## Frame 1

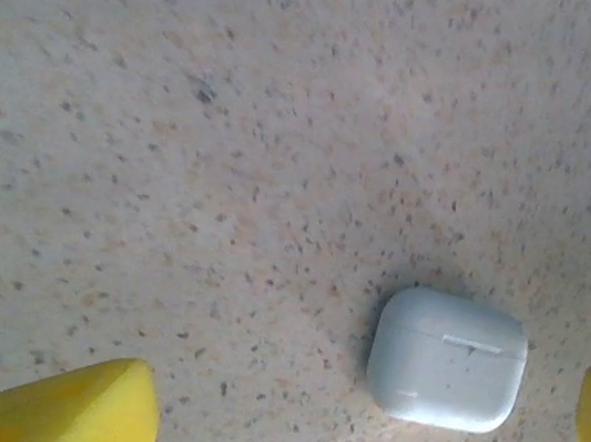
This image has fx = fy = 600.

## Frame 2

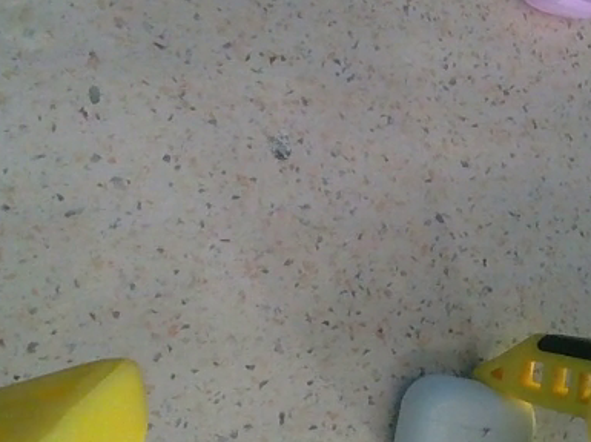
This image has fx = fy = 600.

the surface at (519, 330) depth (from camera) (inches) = 10.0
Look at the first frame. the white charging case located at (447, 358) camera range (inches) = 7.8
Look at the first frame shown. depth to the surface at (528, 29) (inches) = 9.1
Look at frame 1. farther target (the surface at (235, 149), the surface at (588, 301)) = surface at (588, 301)
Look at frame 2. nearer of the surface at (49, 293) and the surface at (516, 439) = surface at (49, 293)
